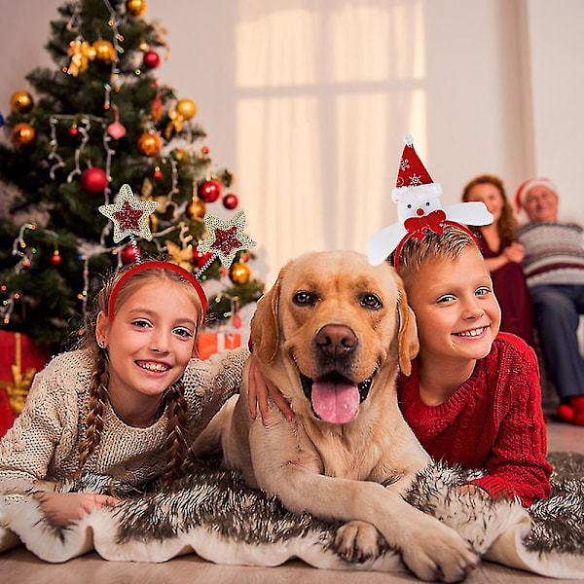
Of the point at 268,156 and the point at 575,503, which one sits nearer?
the point at 575,503

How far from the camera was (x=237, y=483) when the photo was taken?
5.47 feet

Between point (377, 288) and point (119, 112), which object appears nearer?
point (377, 288)

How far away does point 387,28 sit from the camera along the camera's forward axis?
5.55 m

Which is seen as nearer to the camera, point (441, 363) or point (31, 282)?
point (441, 363)

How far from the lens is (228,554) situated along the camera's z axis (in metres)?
1.21

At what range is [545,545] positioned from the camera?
3.85 feet

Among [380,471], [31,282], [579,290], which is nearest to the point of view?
[380,471]

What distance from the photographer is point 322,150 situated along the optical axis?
5547 mm

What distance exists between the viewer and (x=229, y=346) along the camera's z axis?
12.0ft

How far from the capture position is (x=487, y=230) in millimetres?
4379

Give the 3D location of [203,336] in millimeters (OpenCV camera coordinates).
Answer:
(-516, 260, 3471)

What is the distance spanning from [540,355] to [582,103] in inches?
88.5

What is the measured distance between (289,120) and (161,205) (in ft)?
7.59

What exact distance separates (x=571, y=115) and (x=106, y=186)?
155 inches

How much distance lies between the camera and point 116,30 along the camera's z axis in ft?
12.1

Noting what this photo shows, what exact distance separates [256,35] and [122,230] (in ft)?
14.4

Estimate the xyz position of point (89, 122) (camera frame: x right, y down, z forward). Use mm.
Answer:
(-1198, -1003, 3496)

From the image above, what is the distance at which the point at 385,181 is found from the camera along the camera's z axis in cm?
548

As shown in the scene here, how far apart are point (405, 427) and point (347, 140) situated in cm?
434

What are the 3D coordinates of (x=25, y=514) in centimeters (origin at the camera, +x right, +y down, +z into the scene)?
(-59, 49, 130)

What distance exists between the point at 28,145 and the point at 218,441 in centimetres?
236

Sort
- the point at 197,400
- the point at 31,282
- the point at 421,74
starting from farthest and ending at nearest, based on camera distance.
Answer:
1. the point at 421,74
2. the point at 31,282
3. the point at 197,400
